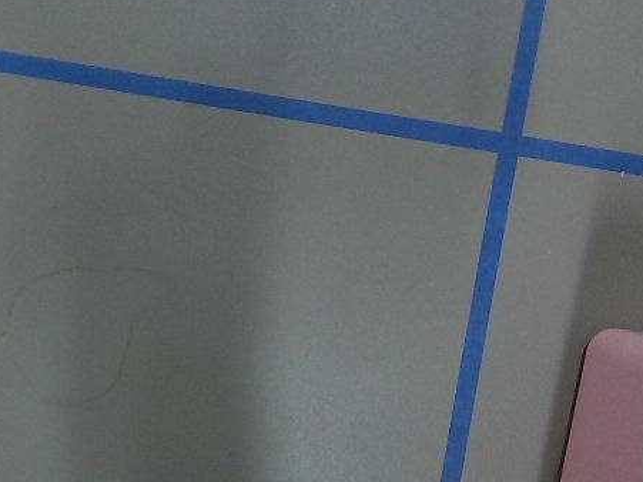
Estimate how far point (404, 2) lies from point (398, 377) in the physical scene. Measure in inches. A rough figure will do. Leave out the unit.

7

What depth does the camera see point (298, 324) at? Measure in inches. A rough figure will do. Leave out the unit.

13

What's the as-the-crow-flies distance from point (402, 274) to point (298, 324)? Measure in inches. A rough figure will do. Leave out the unit.

2

